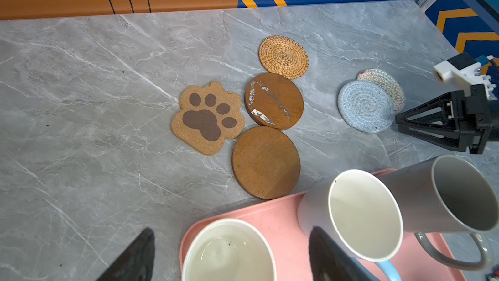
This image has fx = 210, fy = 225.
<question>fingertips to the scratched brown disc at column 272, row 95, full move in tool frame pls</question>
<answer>The TCP reaches the scratched brown disc at column 272, row 95 after a tool-frame translation of 7.7cm to the right, 4.7cm down and 30.0cm forward.</answer>
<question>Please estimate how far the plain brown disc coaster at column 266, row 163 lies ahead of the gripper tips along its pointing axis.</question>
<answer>The plain brown disc coaster at column 266, row 163 lies ahead of the gripper tips, along the gripper axis, by 20.3cm.</answer>
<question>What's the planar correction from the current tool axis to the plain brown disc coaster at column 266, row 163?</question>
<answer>The in-plane displacement from the gripper axis to the plain brown disc coaster at column 266, row 163 amounts to 5.6cm to the right and 11.6cm down.</answer>
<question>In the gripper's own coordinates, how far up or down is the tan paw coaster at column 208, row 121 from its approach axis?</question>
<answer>The TCP, moving up or down in the end effector's frame to center on the tan paw coaster at column 208, row 121, needs to go 7.0cm down.</answer>
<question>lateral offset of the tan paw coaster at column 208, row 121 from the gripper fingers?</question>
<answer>Taken left-right from the claw, the tan paw coaster at column 208, row 121 is located 3.7cm to the left.</answer>
